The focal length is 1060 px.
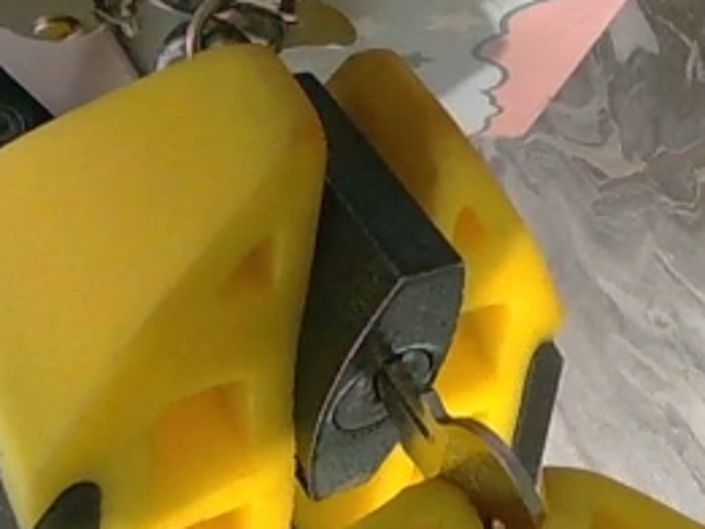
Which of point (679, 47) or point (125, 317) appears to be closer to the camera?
point (125, 317)

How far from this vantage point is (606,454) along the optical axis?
31.3 cm

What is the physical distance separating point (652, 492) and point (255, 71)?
0.223m

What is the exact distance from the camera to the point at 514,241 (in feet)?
0.343

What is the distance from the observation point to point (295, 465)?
0.102m

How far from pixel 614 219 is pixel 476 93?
109 mm

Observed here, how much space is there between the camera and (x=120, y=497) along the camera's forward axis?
0.090 m

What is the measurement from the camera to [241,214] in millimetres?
88

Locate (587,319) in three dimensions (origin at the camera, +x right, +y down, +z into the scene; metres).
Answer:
(0.066, 0.015, 0.292)

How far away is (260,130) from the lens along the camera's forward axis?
0.296 ft

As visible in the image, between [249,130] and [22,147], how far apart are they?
0.075 feet

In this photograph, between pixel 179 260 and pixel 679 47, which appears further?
pixel 679 47

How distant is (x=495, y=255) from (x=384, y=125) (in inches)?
0.66

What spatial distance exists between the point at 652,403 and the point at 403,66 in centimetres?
18.1

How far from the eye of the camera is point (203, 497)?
95 millimetres

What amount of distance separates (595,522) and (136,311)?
0.130 feet

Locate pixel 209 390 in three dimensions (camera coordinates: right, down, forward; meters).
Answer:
(-0.012, 0.011, 0.096)

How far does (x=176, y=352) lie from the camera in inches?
3.46

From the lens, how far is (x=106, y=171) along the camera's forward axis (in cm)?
9.4

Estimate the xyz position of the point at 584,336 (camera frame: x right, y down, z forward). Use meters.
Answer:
(0.066, 0.020, 0.299)
